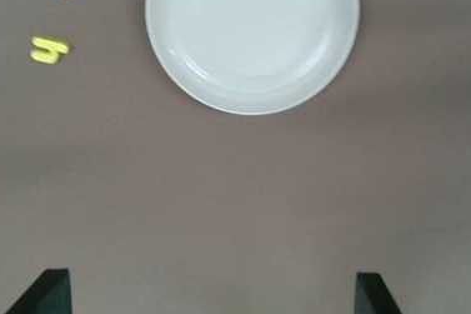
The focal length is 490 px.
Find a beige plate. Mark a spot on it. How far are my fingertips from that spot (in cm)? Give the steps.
Where the fingertips would meet: at (217, 283), depth ≈ 16.4 cm
Beige plate: at (254, 6), depth ≈ 47.1 cm
Ahead = object depth − fingertip depth = 47.1 − 16.4 = 30.7 cm
Right of the fingertips ≈ 1.6 cm
Down from the fingertips ≈ -15.7 cm
Distance = √(ahead² + right² + down²) = √(30.7² + 1.6² + (-15.7)²) = 34.5 cm
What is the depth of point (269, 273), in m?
0.594
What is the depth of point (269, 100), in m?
0.494
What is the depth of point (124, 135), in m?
0.522
